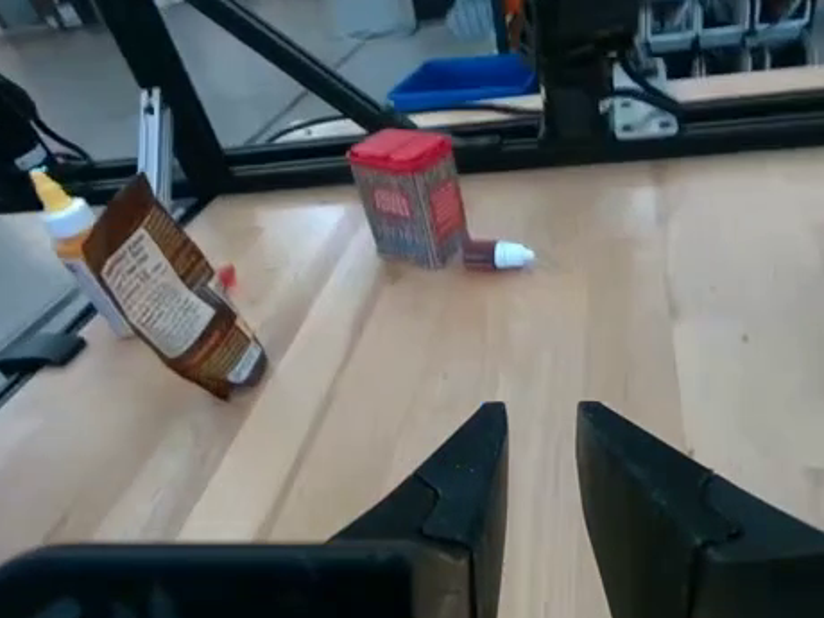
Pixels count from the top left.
What is the separation between the fingertips and the tiny bottle at (x=489, y=253)? Round it. 0.29 m
Relative to the gripper, how far over to the left or right is the brown packet at (x=147, y=262)? Round it. 0.18 m to the left
Please find the distance between the yellow squeeze bottle at (x=68, y=215) and the gripper's fingertips. Round it. 0.38 m
In the approach direction, what's the distance between the fingertips and the brown packet at (x=147, y=262)? Round it. 0.19 m
